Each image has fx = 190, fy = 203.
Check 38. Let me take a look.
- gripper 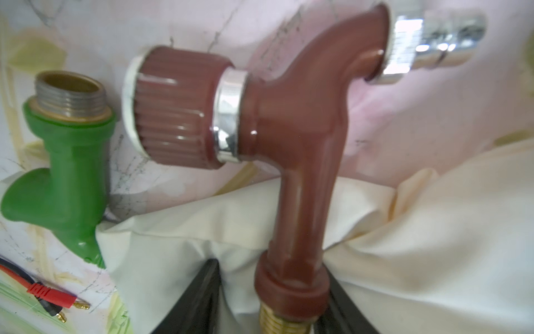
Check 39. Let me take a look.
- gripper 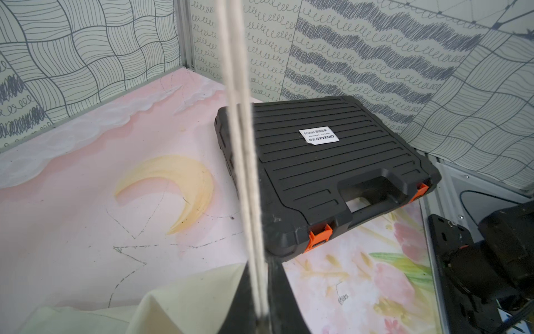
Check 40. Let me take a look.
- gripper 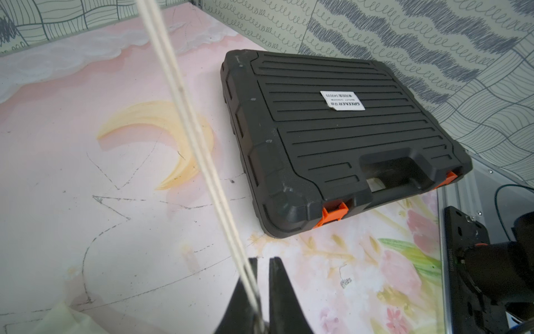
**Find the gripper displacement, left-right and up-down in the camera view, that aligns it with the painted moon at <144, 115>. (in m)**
left: 0.182 meters, up: 0.018 meters

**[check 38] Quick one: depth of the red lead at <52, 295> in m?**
approx. 0.158 meters

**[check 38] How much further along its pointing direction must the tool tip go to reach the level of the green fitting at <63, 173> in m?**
approx. 0.011 meters

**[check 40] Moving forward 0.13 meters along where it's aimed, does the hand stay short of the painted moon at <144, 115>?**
yes

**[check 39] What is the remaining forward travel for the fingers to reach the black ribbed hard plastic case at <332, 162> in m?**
approx. 0.218 meters

